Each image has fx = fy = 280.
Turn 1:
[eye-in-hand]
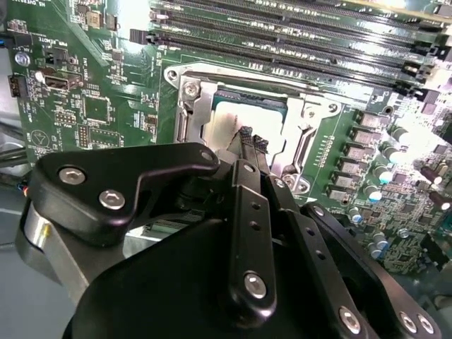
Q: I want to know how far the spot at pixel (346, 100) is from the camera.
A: around 15.9 cm
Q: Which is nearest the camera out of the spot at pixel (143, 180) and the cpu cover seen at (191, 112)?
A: the spot at pixel (143, 180)
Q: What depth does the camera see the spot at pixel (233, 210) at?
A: around 8.6 cm
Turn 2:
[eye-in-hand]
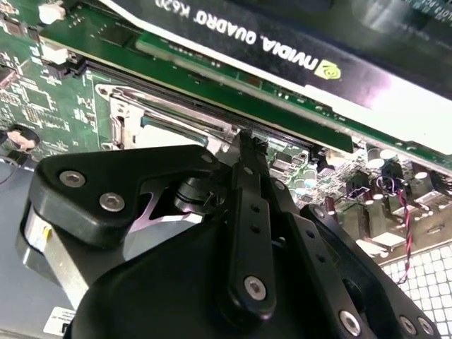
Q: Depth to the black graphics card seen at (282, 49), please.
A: around 5.2 cm
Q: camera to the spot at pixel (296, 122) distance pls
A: around 11.9 cm
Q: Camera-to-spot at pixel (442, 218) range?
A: around 16.1 cm
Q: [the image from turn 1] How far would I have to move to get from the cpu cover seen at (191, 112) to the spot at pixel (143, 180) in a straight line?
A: around 8.7 cm
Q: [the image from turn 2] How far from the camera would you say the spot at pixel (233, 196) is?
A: around 9.6 cm
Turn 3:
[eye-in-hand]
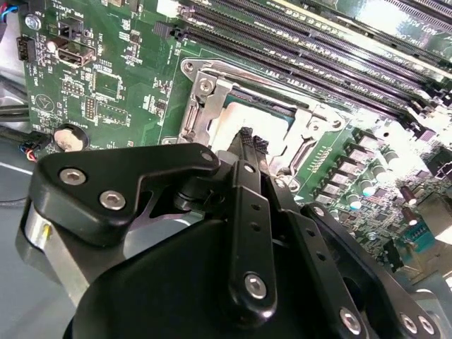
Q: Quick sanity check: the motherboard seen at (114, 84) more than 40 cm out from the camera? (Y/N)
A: N
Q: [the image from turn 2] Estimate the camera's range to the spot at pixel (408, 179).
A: around 17.2 cm
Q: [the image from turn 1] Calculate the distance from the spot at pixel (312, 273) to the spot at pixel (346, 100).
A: around 11.7 cm
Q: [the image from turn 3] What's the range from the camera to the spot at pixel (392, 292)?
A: around 8.6 cm
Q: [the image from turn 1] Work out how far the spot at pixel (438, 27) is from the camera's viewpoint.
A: around 13.6 cm
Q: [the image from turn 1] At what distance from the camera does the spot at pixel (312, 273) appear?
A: around 7.4 cm
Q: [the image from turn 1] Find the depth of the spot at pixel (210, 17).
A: around 14.1 cm
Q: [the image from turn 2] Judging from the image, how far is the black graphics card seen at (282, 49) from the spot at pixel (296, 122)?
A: around 7.0 cm
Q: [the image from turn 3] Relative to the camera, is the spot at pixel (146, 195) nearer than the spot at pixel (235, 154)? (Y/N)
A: Y
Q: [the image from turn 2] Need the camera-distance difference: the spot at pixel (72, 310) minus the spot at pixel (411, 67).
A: around 14.8 cm
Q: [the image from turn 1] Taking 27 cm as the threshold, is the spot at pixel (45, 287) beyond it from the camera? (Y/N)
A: N
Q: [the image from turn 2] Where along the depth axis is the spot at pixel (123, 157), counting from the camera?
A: around 9.1 cm
